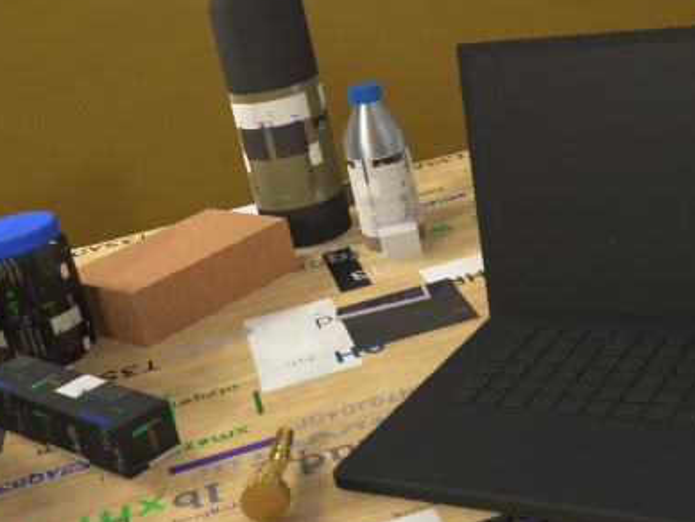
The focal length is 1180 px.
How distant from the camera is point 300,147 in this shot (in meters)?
1.113

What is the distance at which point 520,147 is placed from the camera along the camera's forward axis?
81.7 centimetres

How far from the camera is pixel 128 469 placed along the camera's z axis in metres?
0.783

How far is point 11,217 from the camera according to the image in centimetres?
101.0

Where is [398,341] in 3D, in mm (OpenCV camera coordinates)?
(39, 61, 894)

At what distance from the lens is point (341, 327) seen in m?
0.944

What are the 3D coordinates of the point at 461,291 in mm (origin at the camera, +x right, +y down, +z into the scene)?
(93, 25, 959)

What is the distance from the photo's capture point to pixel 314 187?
1.129 meters

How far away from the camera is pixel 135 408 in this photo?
79.7 cm

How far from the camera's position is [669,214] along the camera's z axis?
76.8cm

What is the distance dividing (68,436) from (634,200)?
1.360ft

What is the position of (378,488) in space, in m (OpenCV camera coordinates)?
(0.019, 0.132, 0.693)

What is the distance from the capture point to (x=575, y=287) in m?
0.825
